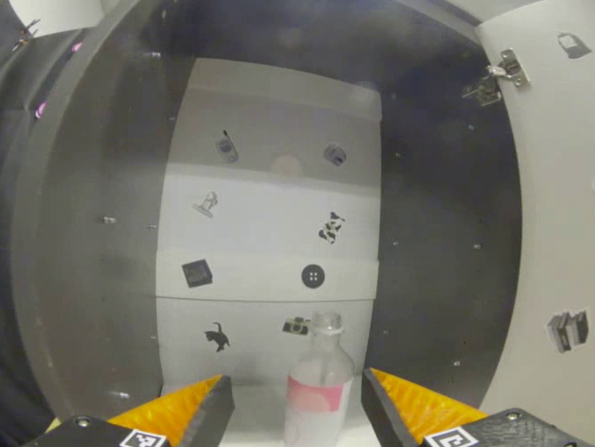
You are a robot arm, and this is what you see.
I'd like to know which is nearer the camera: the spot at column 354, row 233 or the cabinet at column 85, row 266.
Closer: the cabinet at column 85, row 266

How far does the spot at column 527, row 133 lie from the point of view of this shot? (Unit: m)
Its depth is about 0.206 metres.

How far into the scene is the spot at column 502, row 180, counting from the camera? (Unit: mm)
It's about 248 millimetres away.

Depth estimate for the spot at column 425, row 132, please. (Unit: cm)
Looks like 38.5 centimetres.

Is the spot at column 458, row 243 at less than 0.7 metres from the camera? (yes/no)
yes

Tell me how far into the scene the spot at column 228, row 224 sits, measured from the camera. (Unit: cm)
Roughly 41.2 centimetres.

